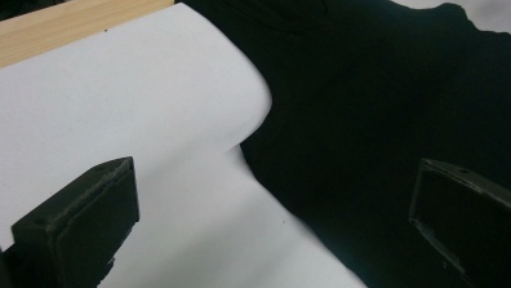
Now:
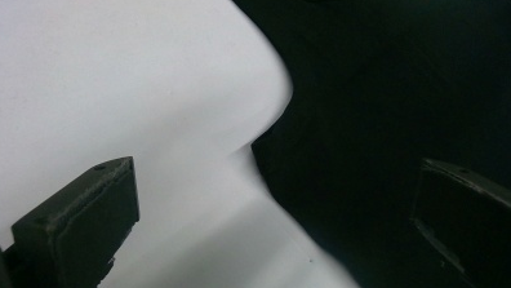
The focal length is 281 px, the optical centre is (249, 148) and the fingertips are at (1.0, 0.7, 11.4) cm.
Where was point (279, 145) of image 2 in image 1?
[261, 143]
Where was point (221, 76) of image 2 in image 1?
[218, 96]
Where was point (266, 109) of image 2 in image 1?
[253, 117]
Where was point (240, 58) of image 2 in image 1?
[232, 82]
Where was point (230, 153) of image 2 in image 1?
[224, 151]
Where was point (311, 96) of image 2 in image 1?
[286, 106]
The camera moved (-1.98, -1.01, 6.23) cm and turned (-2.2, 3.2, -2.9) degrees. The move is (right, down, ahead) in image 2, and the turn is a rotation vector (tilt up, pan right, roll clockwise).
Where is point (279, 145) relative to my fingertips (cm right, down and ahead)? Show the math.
Match in image 1: (261, 143)
Lens distortion: small
Without the rotation = (261, 143) rotated by (2.2, -3.2, 2.9) degrees = (246, 132)
Shift in x = 246 − 279 = -33 px
Pixels from centre = 246 − 249 = -3 px
Depth = (focal length × move right − pixels from centre × move ahead) / shift = (281 × (-1.98) − (-3) × 6.23) / (-33) = (-556.38 − (-18.69)) / (-33) = -537.69 / (-33) = 16.3 cm
Right of the camera = (x − centre x) × depth / focal length = (279 − 249) × 16.3 / 281 = 1.7 cm
Down from the camera = (y − centre y) × depth / focal length = (145 − 148) × 16.3 / 281 = -0.2 cm
From the fingertips = (right, down, depth) − fingertips = (1.7, -0.2, 16.3) − (1.0, 0.7, 11.4) = (0.7, -0.9, 4.9) cm
Is that point where the fingertips would close? no
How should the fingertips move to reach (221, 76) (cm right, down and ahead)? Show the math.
Match in image 1: (218, 96)
Lens distortion: small
Without the rotation = (218, 96) rotated by (2.2, -3.2, 2.9) degrees = (205, 82)
Shift in x = 205 − 221 = -16 px
Pixels from centre = 205 − 249 = -44 px
Depth = (focal length × move right − pixels from centre × move ahead) / shift = (281 × (-1.98) − (-44) × 6.23) / (-16) = (-556.38 − (-274.12)) / (-16) = -282.26 / (-16) = 17.6 cm
Right of the camera = (x − centre x) × depth / focal length = (221 − 249) × 17.6 / 281 = -1.8 cm
Down from the camera = (y − centre y) × depth / focal length = (76 − 148) × 17.6 / 281 = -4.5 cm
From the fingertips = (right, down, depth) − fingertips = (-1.8, -4.5, 17.6) − (1.0, 0.7, 11.4) = (-2.8, -5.2, 6.2) cm
Is that point where the fingertips would close? no
